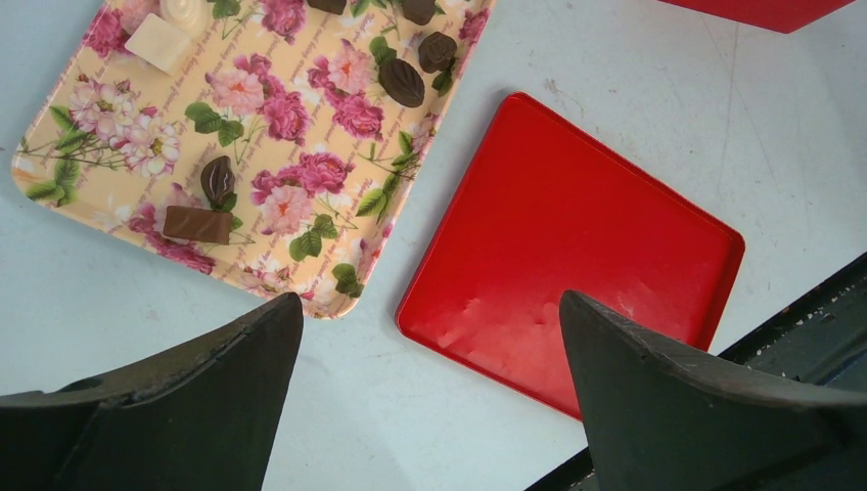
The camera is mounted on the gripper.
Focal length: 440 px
In the camera's view, which way, left or right, should the brown bar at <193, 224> be pushed to move it toward the gripper?
(A) left (B) right
B
If the flower-print tray at <272, 99> were knocked straight sideways toward the farther of the photo's left and right edges, which edge would it head for, right or left?
(A) left (B) right
B
In an image editor, if I drag the brown bar horizontally until it overlaps the gripper, which direction, left or right, do I drag?
(A) right (B) left
A
